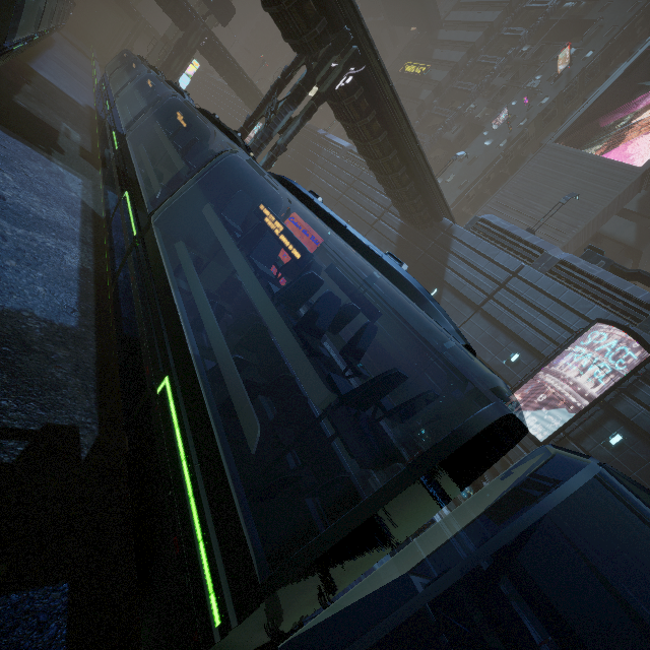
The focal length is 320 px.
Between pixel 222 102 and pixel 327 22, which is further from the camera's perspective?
pixel 222 102

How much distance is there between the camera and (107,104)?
20422 mm

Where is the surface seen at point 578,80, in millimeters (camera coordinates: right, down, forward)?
(28483, -27456, 36531)

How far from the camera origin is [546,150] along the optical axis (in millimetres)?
32969

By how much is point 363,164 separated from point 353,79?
17.5 meters

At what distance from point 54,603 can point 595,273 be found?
78.1 ft

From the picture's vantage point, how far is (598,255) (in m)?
19.9

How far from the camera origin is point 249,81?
1501 inches

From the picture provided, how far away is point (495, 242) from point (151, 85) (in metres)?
21.3

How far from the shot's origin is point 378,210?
92.0 feet

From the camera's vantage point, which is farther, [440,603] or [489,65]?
[489,65]

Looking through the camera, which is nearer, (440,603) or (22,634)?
(440,603)

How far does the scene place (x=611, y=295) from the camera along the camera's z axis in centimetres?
1698

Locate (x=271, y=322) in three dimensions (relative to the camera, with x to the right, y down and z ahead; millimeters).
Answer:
(-733, -35, 4469)

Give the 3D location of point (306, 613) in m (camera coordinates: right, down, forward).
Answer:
(-0.27, 4.22, 4.75)

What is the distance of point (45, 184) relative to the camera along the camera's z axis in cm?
1266

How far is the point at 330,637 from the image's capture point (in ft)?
9.95

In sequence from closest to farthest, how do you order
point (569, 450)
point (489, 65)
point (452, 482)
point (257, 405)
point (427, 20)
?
1. point (452, 482)
2. point (257, 405)
3. point (569, 450)
4. point (489, 65)
5. point (427, 20)

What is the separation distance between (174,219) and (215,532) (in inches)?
279

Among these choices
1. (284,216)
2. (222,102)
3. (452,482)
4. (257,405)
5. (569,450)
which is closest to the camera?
(452,482)

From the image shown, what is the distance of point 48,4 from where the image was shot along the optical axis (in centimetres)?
1978

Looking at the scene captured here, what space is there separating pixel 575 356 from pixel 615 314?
3070 millimetres

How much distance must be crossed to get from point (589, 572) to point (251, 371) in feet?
57.2
